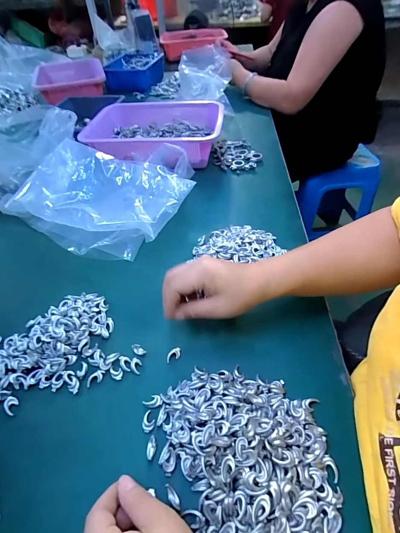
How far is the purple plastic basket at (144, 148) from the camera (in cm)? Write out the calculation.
Edges: (90, 121), (219, 136)
True size: about 31.3 cm
Apparent size = sqrt((219 - 90)^2 + (136 - 121)^2) = 130 px
Focal length: about 280 px
Distance = focal length * true size / apparent size = 280 * 31.3 / 130 = 67.4 cm
